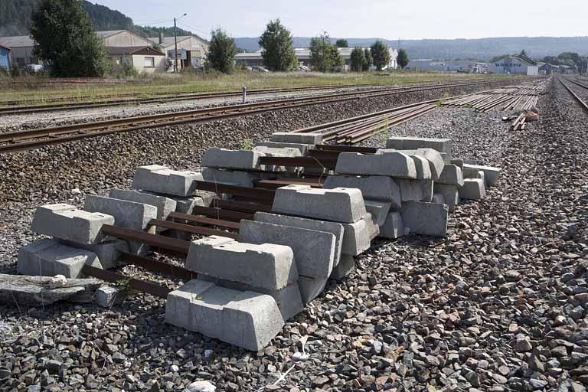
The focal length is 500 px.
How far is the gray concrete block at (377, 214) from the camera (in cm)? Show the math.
Edge pixels: (379, 201), (379, 226)
True size ≈ 28.6 cm
Size in the image = 226 − 201 = 25 px
Distance from the camera = focal length × true size ÷ size in the image = 500 × 28.6 ÷ 25 = 572.0 cm
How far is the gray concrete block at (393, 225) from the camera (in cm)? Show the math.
Edge pixels: (391, 211), (391, 239)
True size ≈ 32.6 cm
Size in the image = 239 − 211 = 28 px
Distance from the camera = focal length × true size ÷ size in the image = 500 × 32.6 ÷ 28 = 582.1 cm
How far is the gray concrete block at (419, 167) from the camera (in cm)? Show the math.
Edge pixels: (417, 154), (425, 179)
True size ≈ 31.6 cm
Size in the image = √((425 − 417)² + (179 − 154)²) = 26 px
Distance from the camera = focal length × true size ÷ size in the image = 500 × 31.6 ÷ 26 = 607.7 cm
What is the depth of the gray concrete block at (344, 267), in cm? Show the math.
Edge pixels: (351, 256), (337, 280)
True size ≈ 27.5 cm
Size in the image = √((351 − 337)² + (280 − 256)²) = 28 px
Distance from the camera = focal length × true size ÷ size in the image = 500 × 27.5 ÷ 28 = 491.1 cm
